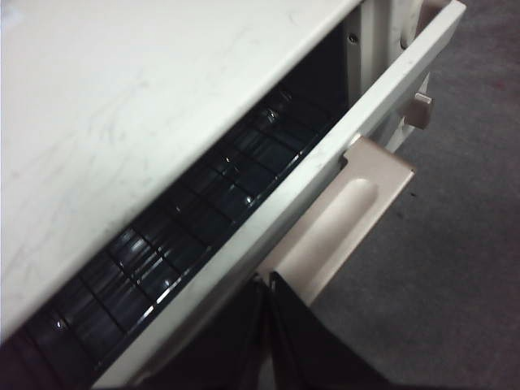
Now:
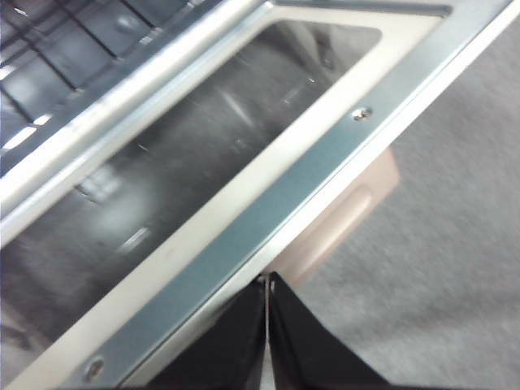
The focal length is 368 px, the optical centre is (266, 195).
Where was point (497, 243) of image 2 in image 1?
out of view
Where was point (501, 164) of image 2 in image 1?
out of view
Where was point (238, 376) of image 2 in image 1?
on the gripper
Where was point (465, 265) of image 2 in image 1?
out of view
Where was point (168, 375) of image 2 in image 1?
on the gripper
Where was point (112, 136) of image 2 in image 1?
hidden
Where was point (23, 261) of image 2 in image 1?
out of view
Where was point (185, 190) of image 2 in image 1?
hidden
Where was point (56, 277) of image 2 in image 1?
out of view
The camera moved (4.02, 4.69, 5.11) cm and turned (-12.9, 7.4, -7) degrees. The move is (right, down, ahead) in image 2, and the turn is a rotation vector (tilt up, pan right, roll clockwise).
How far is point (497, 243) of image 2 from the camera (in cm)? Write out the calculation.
In image 1: out of view, so can't triangulate
Depth ≈ 23.3 cm
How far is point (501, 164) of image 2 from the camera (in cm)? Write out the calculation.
In image 1: out of view, so can't triangulate
Depth ≈ 24.9 cm
